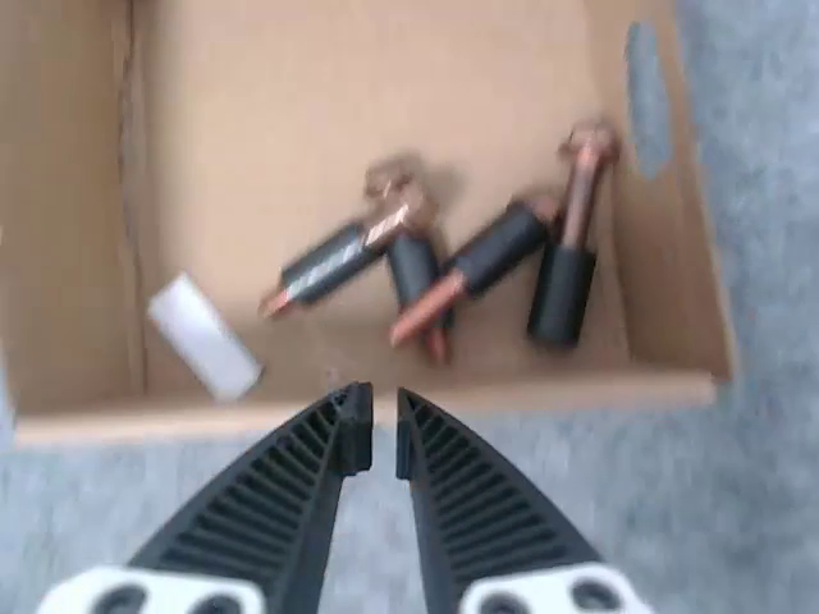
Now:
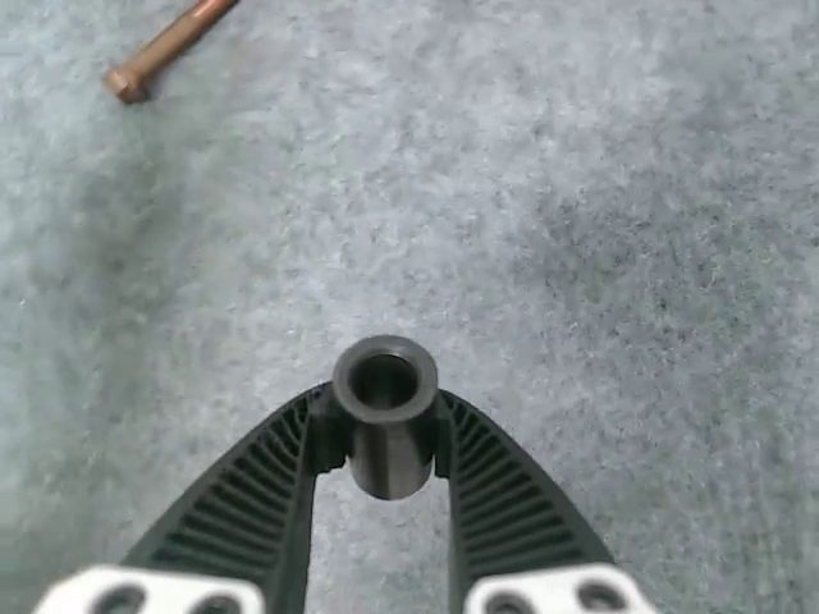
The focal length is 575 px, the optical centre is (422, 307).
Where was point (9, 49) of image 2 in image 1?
[33, 459]
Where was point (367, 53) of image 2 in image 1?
hidden
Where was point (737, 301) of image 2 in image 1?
out of view
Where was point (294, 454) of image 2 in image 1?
on the gripper
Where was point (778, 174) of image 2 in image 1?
out of view
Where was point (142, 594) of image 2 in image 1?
on the gripper
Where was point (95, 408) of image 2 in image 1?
out of view
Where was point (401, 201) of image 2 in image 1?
out of view
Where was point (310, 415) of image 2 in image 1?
on the gripper
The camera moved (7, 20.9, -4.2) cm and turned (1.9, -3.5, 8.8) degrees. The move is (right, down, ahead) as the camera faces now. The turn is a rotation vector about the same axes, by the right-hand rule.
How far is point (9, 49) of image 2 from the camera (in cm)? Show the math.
Match in image 1: (33, 459)
Lens distortion: small
Without the rotation = (33, 459) rotated by (-1.9, 3.5, -8.8) degrees = (106, 527)
Parallax in y = 527 - 49 = 478 px
Pixels from centre = 527 - 307 = 220 px
Depth = (focal length · move down - pixels from centre · move ahead) / parallax = (575 · 20.9 - 220 · (-4.2)) / 478 = (12017.5 - (-924)) / 478 = 12941.5 / 478 = 27.1 cm
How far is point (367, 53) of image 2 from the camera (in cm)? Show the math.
Match in image 1: hidden, so can't triangulate
Depth ≈ 24.2 cm
